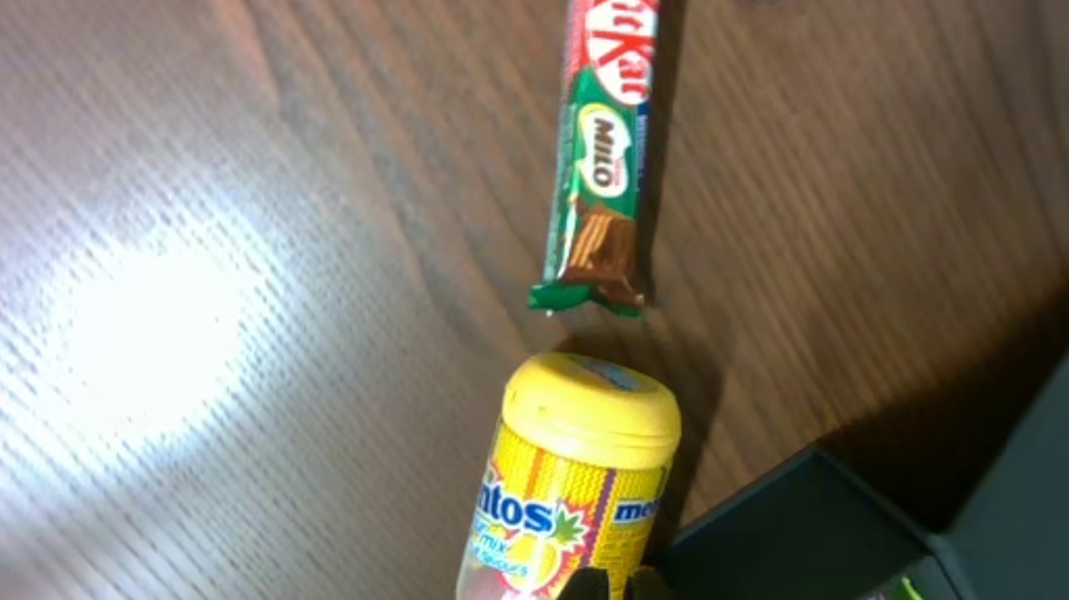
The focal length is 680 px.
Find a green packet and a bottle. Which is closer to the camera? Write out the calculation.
Green packet: pixel (590, 271), depth ≈ 21.9 cm
Bottle: pixel (590, 415), depth ≈ 19.5 cm
Comparison: 19.5 < 21.9
Closer to the camera: bottle
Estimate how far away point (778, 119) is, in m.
0.23
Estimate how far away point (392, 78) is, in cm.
21.8
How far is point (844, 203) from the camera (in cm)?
24.2
